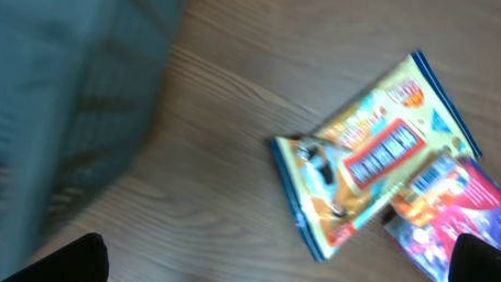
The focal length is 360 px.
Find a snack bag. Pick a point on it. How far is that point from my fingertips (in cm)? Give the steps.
Where the fingertips would meet: at (268, 254), depth ≈ 9.5 cm
Snack bag: at (348, 165), depth ≈ 39.9 cm
Forward = object depth - fingertip depth = 39.9 - 9.5 = 30.4 cm
Right of the fingertips ≈ 8.6 cm
Down from the fingertips ≈ 0.9 cm
Distance = √(forward² + right² + down²) = √(30.4² + 8.6² + 0.9²) = 31.6 cm
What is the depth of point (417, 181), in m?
0.349
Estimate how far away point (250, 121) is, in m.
0.421
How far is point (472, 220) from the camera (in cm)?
37.2
